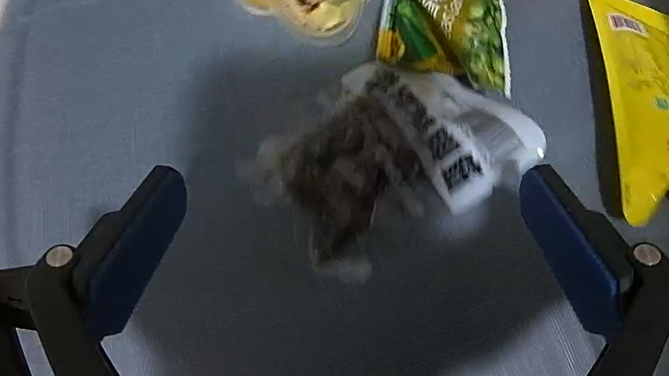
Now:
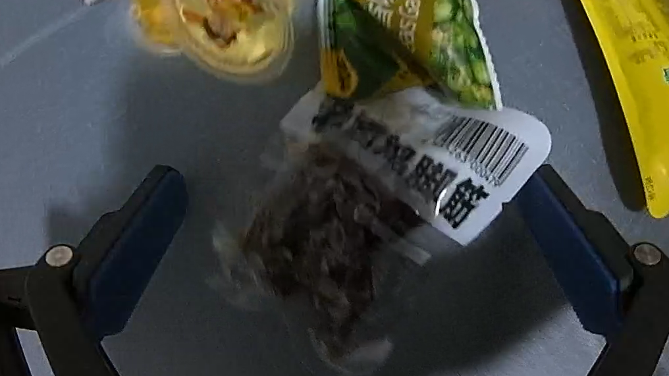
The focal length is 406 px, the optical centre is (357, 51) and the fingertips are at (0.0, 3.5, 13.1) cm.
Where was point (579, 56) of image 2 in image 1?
[589, 83]
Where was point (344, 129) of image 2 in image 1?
[388, 93]
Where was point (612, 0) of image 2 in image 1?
[625, 40]
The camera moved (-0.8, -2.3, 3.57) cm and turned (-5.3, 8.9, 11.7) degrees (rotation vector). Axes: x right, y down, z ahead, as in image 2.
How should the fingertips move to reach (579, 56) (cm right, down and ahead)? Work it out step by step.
Same point in image 1: (589, 83)
Lens distortion: too large to triangulate
Estimated depth ≈ 14.0 cm
Right of the camera ≈ 8.6 cm
Down from the camera ≈ 0.2 cm
From the fingertips = (right, down, depth) − fingertips = (8.6, 0.2, 14.0) − (0.0, 3.5, 13.1) = (8.6, -3.3, 0.9) cm
Would the fingertips close on that exact spot? no
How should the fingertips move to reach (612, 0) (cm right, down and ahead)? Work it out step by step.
Same point in image 1: (625, 40)
Lens distortion: too large to triangulate
Estimated depth ≈ 13.6 cm
Right of the camera ≈ 10.1 cm
Down from the camera ≈ -2.0 cm
From the fingertips = (right, down, depth) − fingertips = (10.1, -2.0, 13.6) − (0.0, 3.5, 13.1) = (10.1, -5.5, 0.5) cm
Would the fingertips close on that exact spot? no
